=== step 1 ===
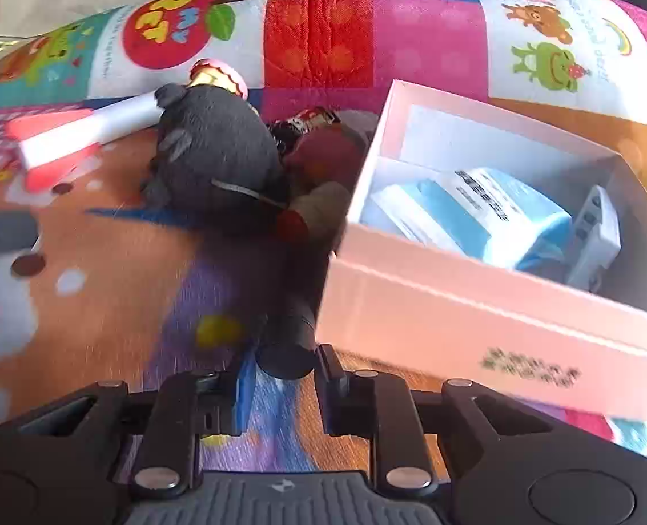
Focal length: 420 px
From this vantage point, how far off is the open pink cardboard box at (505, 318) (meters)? 0.152 m
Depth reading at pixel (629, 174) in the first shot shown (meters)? 0.255 m
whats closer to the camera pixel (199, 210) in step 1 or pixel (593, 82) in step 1 pixel (199, 210) in step 1
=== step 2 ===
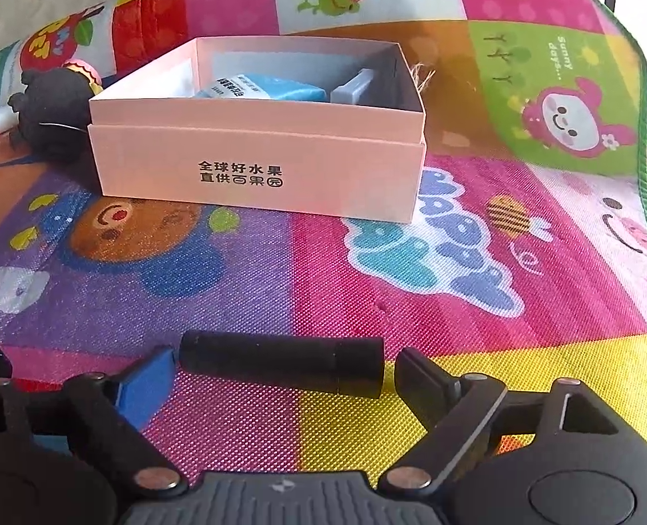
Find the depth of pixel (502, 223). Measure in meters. 0.254 m
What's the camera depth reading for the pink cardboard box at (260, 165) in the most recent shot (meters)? 0.227 m
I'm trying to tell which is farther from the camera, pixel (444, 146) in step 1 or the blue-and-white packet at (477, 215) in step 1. pixel (444, 146) in step 1
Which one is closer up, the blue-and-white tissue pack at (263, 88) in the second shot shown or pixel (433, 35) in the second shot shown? the blue-and-white tissue pack at (263, 88) in the second shot shown
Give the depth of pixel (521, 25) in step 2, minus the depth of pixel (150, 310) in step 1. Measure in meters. 0.189 m
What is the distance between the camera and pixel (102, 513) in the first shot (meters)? 0.045 m
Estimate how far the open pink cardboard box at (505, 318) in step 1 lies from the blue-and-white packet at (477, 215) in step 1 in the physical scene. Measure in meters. 0.076 m
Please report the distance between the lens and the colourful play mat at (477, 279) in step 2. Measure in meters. 0.211 m
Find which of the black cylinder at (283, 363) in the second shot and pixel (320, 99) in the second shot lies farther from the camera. pixel (320, 99) in the second shot
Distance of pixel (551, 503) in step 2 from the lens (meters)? 0.047 m
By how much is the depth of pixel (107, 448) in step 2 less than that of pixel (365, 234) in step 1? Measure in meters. 0.091 m
